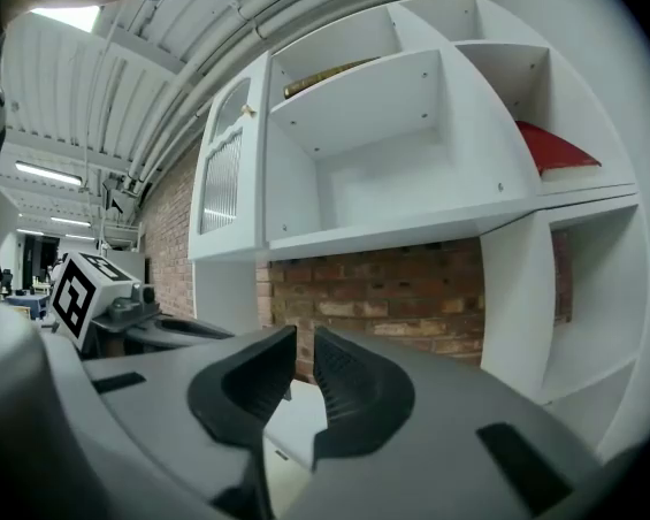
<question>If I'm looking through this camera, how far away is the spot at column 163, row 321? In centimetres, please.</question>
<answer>13.2 cm.</answer>
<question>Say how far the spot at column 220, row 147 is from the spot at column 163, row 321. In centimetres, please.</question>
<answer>46.8 cm.</answer>
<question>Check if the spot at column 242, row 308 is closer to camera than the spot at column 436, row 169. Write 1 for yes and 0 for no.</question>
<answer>0</answer>
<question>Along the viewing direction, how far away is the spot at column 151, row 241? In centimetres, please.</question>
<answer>153.6 cm.</answer>
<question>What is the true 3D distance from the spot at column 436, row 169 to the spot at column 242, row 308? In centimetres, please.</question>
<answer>71.3 cm.</answer>
